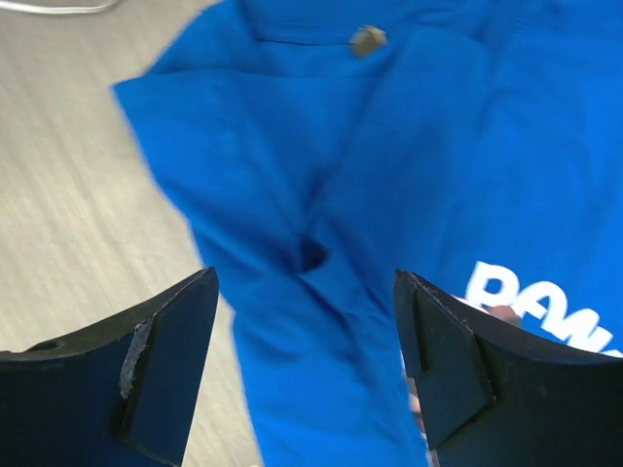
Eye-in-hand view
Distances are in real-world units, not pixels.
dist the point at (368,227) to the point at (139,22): 7 inches.
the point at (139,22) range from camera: 8 inches.
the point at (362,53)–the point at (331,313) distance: 6 inches.
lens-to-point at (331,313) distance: 8 inches.
